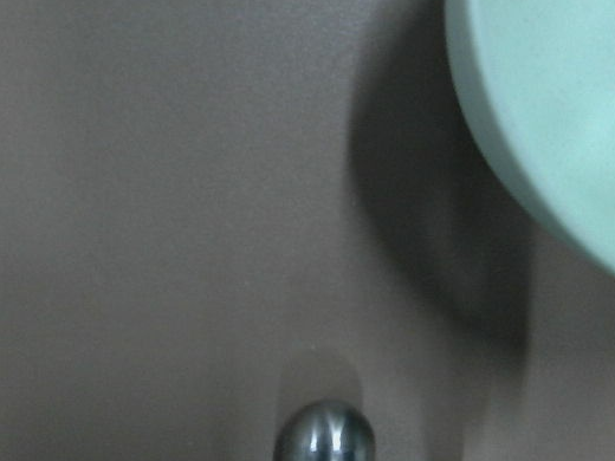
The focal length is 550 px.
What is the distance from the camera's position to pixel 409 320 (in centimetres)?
15.7

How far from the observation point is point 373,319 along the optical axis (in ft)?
0.510

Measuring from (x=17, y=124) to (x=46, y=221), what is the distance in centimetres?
2.6

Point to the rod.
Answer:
(325,459)

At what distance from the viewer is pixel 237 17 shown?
0.147 metres

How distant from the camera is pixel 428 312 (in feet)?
0.515

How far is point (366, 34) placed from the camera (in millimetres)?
150

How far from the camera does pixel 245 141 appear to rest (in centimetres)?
14.9

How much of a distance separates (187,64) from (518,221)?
10.2 centimetres

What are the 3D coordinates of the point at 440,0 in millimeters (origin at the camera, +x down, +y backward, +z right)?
(-63, -151, 36)

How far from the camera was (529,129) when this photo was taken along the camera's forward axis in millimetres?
142

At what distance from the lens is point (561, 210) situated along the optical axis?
3.86 inches

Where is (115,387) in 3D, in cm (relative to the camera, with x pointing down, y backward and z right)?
(4.3, -15.0, -5.3)

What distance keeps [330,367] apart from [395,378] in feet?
0.064

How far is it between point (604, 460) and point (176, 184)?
152mm
